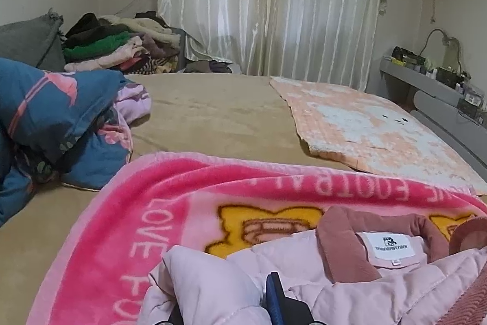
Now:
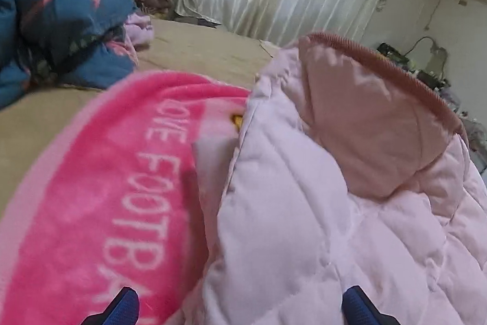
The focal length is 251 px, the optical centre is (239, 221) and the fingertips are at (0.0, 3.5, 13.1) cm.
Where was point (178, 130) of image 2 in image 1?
[160, 241]
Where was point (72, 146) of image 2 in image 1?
[67, 271]
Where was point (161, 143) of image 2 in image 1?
[143, 262]
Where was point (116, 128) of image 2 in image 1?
[104, 246]
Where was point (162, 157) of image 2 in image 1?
[144, 279]
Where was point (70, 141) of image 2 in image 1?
[65, 265]
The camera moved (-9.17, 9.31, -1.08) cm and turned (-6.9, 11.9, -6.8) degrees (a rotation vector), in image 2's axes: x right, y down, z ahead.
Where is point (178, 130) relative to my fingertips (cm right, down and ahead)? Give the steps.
Match in image 1: (160, 241)
Lens distortion: small
With the camera's turn undone = (160, 241) rotated by (6.9, -11.9, 6.8) degrees = (98, 197)
Disparity in x = 98 - 178 = -80 px
Pixels from centre = 98 - 239 = -141 px
Depth = (focal length × move right - pixels from centre × move ahead) / disparity = (251 × (-9.17) - (-141) × (-1.08)) / (-80) = (-2301.67 - 152.28) / (-80) = -2453.95 / (-80) = 30.7 cm
Right of the camera ≈ -7.9 cm
Down from the camera ≈ -11.9 cm
From the fingertips = (right, down, depth) - fingertips = (-7.9, -11.9, 30.7) - (0.0, 3.5, 13.1) = (-7.9, -15.4, 17.6) cm
Between the fingers? no
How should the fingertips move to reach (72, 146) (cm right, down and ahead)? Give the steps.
Match in image 1: (67, 271)
Lens distortion: too large to triangulate
Estimated depth ≈ 23.6 cm
Right of the camera ≈ -19.5 cm
Down from the camera ≈ -8.8 cm
From the fingertips = (right, down, depth) - fingertips = (-19.5, -8.8, 23.6) - (0.0, 3.5, 13.1) = (-19.5, -12.3, 10.5) cm
Between the fingers? no
